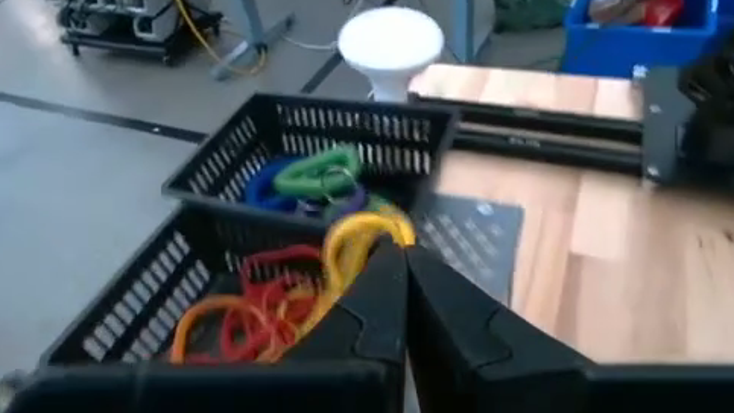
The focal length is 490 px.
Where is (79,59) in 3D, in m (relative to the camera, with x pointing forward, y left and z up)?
(2.984, 1.794, 0.914)

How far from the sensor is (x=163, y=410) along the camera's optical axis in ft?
0.116

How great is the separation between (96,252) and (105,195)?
1.099 feet

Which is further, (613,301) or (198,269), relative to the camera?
(613,301)

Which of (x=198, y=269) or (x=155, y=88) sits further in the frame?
(x=155, y=88)

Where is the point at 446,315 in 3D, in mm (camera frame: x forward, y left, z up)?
(73, -12, -16)

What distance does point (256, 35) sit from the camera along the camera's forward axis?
260.7 centimetres

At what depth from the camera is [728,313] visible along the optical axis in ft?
1.276

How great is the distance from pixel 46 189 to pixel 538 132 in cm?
218.4

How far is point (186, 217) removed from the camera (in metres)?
0.280

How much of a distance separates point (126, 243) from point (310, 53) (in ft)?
4.534

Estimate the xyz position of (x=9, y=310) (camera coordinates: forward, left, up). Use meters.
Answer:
(1.612, 1.184, -0.345)

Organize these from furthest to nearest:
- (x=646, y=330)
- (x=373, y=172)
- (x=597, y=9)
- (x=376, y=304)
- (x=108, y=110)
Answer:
(x=108, y=110) → (x=597, y=9) → (x=646, y=330) → (x=373, y=172) → (x=376, y=304)

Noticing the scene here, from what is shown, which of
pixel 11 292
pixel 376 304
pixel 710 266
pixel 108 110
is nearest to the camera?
pixel 376 304

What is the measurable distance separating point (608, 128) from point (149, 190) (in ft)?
5.991

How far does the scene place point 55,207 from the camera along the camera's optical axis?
1.978m

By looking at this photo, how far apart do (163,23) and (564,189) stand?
272.0 cm

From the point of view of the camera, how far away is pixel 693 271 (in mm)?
419

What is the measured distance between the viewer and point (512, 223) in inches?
12.02

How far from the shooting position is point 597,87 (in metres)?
0.605

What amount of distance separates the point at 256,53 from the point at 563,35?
158.4 cm

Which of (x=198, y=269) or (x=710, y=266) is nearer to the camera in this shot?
(x=198, y=269)

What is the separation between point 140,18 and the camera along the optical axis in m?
2.645
